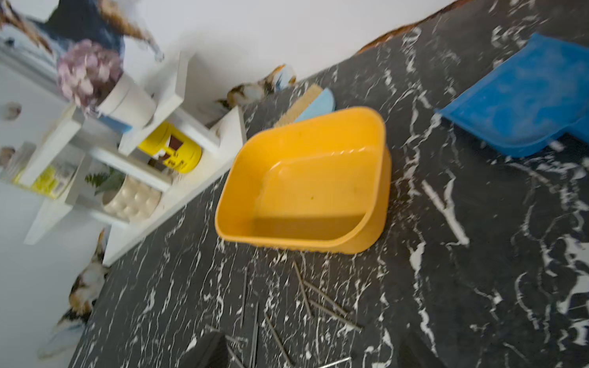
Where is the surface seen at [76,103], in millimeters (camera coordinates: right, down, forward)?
(-339, -117, 443)

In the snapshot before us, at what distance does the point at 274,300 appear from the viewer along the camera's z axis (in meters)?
0.35

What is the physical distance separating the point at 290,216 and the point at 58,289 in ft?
2.16

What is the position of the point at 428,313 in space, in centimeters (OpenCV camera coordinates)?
(12.6, 11.4, 23.7)

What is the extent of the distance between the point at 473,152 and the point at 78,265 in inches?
35.28

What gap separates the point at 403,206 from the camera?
0.986 feet

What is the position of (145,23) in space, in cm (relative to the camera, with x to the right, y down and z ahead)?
(-30.3, -30.8, 57.8)

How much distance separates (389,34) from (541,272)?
41.1 centimetres

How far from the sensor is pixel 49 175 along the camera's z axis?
0.58 m

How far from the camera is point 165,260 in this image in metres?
0.56

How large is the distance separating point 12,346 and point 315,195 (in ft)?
2.43

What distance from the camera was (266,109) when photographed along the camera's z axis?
0.59m

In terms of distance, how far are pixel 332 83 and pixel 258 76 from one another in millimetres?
196

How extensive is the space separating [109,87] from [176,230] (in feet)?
0.94

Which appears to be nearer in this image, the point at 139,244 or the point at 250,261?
the point at 250,261

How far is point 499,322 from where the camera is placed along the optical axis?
0.20m

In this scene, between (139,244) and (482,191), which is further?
(139,244)

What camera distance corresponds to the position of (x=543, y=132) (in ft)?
0.79

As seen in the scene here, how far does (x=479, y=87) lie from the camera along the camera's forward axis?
0.993 feet

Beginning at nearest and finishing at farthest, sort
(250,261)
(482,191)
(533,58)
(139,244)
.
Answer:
(482,191) < (533,58) < (250,261) < (139,244)

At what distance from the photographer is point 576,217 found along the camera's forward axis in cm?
20.3

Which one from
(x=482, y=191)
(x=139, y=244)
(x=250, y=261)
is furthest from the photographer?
(x=139, y=244)

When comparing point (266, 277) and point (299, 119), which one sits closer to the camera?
point (266, 277)
